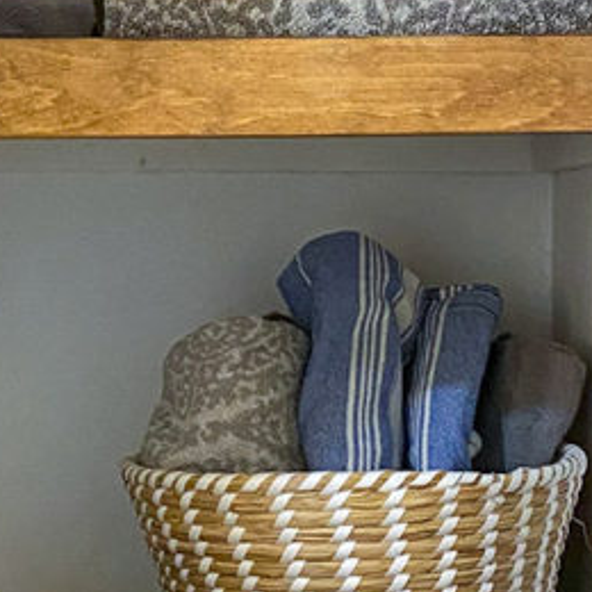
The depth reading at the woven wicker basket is 2.12 m.
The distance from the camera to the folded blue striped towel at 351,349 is 2.24 m.
